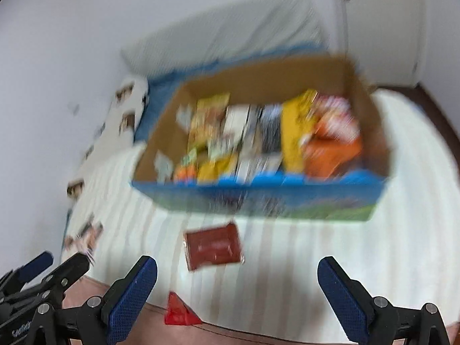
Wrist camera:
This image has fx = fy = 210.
Q: Could you tell me the width of the dark red packet near (212, 245) (centimeters)? Answer in JSON.
A: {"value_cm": 5.6}
Q: I'd like to know which is nearer the camera: the cardboard box near (265, 73) or the small bright red packet near (179, 313). Answer in JSON.
A: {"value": "small bright red packet"}
Q: Next, the distance between the cardboard box near (265, 73) and the small bright red packet near (179, 313). In centimeters, please. Answer in JSON.
A: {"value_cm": 40.8}
